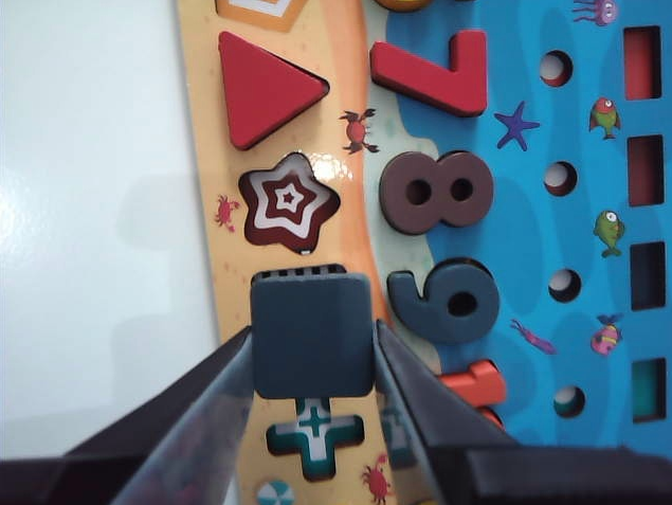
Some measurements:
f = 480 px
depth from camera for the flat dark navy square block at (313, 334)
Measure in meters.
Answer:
0.121 meters
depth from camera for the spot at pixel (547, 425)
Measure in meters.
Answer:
0.175 meters
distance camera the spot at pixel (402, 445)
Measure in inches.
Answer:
3.2 inches
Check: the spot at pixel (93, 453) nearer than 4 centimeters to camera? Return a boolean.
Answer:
false
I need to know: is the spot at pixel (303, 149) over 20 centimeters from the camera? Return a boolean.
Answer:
false
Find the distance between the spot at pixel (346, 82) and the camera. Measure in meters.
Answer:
0.157 meters
